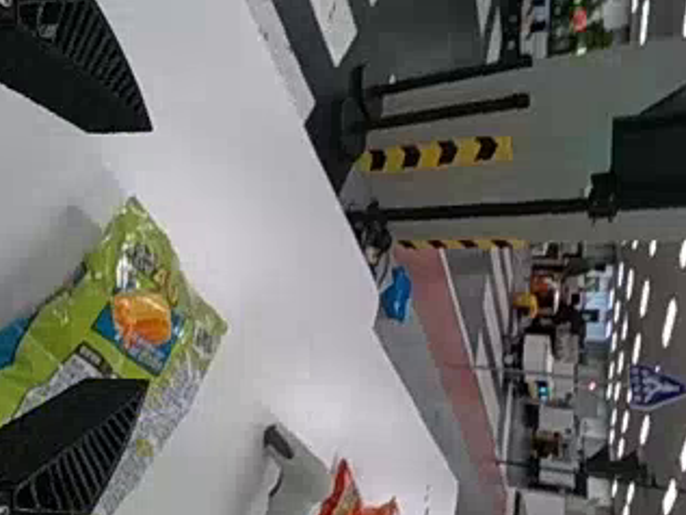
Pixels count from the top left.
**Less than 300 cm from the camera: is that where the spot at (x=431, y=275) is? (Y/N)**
N

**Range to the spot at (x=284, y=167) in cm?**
57 cm

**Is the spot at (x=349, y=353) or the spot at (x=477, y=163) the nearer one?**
the spot at (x=349, y=353)

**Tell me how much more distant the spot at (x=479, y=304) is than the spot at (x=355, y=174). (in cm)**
343 cm

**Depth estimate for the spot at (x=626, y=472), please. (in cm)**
796 cm

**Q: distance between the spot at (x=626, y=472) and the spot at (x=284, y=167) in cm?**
952 cm

